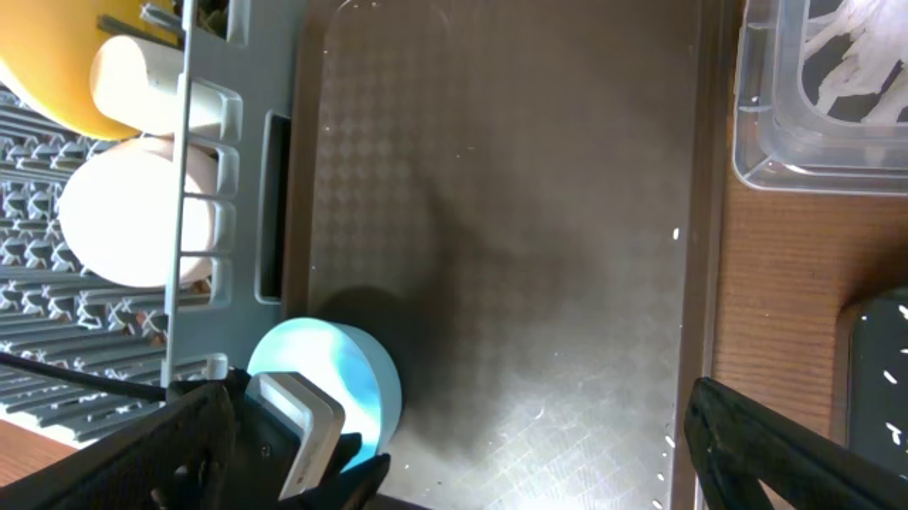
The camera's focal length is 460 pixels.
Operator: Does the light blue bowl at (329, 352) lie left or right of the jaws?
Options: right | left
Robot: left
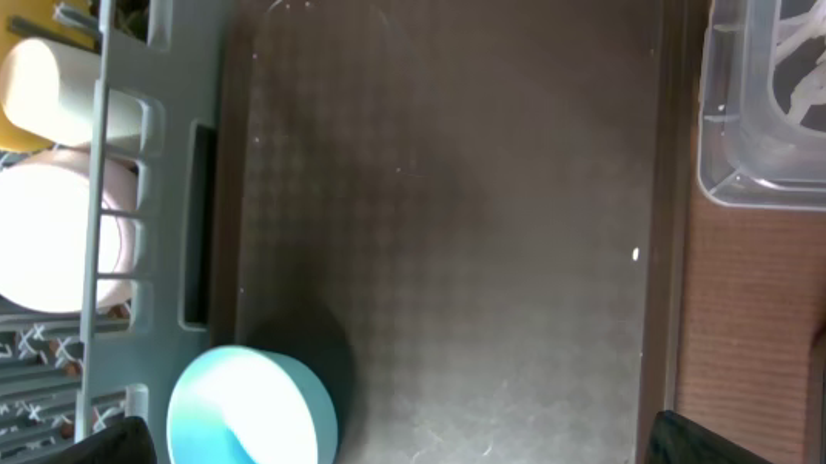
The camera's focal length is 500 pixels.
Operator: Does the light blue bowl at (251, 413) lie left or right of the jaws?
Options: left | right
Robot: left
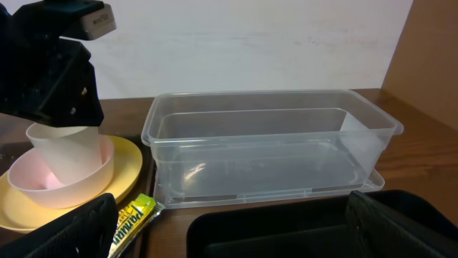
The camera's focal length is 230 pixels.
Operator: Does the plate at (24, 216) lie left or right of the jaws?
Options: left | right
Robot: left
